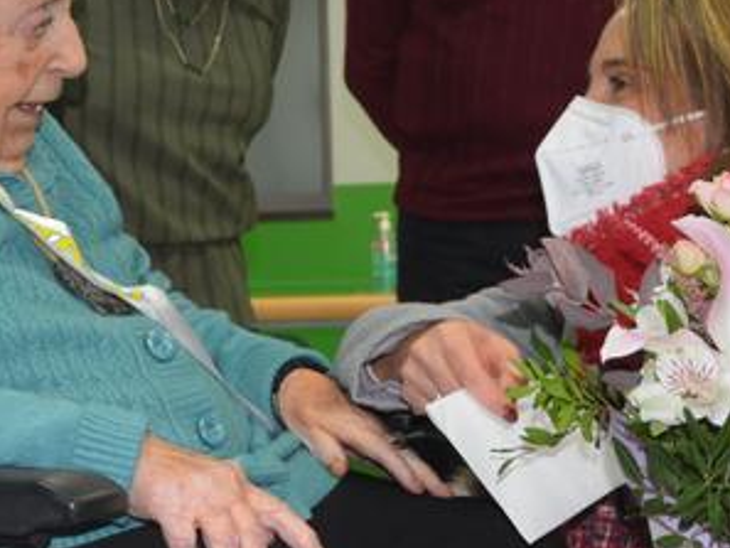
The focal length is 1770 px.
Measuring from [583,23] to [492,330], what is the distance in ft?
3.68

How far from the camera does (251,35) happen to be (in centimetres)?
233

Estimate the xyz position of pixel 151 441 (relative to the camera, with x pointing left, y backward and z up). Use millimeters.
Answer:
(151, -1251, -117)

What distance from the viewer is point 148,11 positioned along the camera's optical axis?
218 centimetres

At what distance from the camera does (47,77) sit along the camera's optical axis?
5.26ft

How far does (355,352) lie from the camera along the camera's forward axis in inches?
65.0

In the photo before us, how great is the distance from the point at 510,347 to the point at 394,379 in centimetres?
13

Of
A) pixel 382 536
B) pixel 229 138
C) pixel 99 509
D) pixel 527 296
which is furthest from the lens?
pixel 229 138

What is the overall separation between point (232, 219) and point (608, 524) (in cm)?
78

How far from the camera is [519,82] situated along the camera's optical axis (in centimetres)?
264

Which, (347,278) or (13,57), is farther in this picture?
(347,278)

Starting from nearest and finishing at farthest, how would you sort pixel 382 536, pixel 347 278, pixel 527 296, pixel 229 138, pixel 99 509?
pixel 99 509, pixel 527 296, pixel 382 536, pixel 229 138, pixel 347 278

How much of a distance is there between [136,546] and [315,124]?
4448 mm

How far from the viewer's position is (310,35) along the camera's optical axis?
18.6 ft

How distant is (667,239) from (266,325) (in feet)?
11.5

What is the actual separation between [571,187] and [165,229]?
62 centimetres

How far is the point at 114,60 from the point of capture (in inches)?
83.8

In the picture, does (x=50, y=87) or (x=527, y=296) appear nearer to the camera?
(x=527, y=296)

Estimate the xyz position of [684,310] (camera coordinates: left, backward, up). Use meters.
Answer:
(-0.21, -1.17, -0.02)

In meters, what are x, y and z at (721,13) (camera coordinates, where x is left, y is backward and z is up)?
(-0.32, -1.60, 0.24)

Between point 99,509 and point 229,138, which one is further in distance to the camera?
point 229,138

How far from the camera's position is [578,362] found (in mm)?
1320

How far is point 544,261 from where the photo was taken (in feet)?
4.10
